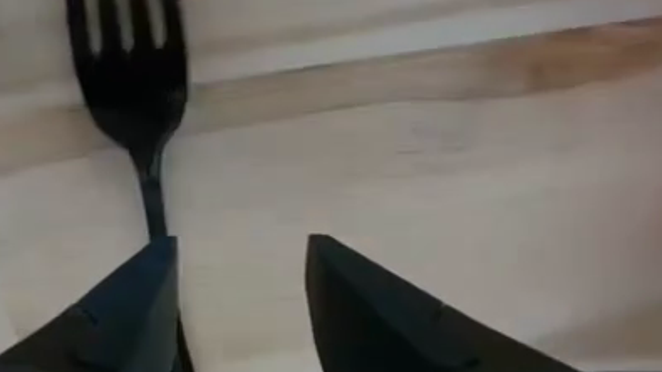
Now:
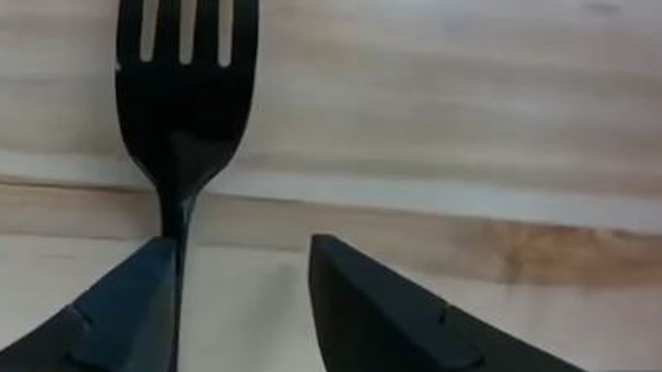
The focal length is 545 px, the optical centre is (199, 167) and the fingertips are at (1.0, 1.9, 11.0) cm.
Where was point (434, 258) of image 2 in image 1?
[461, 86]
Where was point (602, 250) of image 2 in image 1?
[612, 43]
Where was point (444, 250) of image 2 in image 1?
[470, 76]
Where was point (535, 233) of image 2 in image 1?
[552, 41]
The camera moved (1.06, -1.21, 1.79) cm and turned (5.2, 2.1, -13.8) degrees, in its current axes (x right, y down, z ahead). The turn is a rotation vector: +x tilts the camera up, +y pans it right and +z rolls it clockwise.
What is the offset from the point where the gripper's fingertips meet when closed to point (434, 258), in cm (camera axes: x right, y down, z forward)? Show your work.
Match in image 1: (461, 86)
Lens distortion: small
Corrected for the turn = (461, 86) rotated by (-5.2, -2.1, 13.8) degrees = (442, 197)
Shift in y = 197 - 258 = -61 px
Pixels from centre = 197 - 167 = 30 px
Depth = (focal length · move down - pixels from centre · move ahead) / shift = (545 · (-1.21) - 30 · 1.79) / (-61) = (-659.45 - 53.7) / (-61) = -713.15 / (-61) = 11.7 cm
Right of the camera = (x - centre x) · depth / focal length = (434 - 199) · 11.7 / 545 = 5.0 cm
Down from the camera = (y - centre y) · depth / focal length = (258 - 167) · 11.7 / 545 = 2.0 cm
Offset = (right, down, depth) - fingertips = (5.0, 2.0, 11.7) - (1.0, 1.9, 11.0) = (4.0, 0.1, 0.7) cm
Between the fingers? maybe
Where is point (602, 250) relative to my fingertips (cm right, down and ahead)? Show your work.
Match in image 1: (612, 43)
Lens distortion: small
Corrected for the turn = (612, 43) rotated by (-5.2, -2.1, 13.8) degrees = (589, 192)
Shift in y = 192 - 250 = -58 px
Pixels from centre = 192 - 167 = 25 px
Depth = (focal length · move down - pixels from centre · move ahead) / shift = (545 · (-1.21) - 25 · 1.79) / (-58) = (-659.45 - 44.75) / (-58) = -704.2 / (-58) = 12.1 cm
Right of the camera ≈ 9.1 cm
Down from the camera ≈ 1.9 cm
Offset = (right, down, depth) - fingertips = (9.1, 1.9, 12.1) - (1.0, 1.9, 11.0) = (8.1, 0.0, 1.1) cm
Between the fingers? no
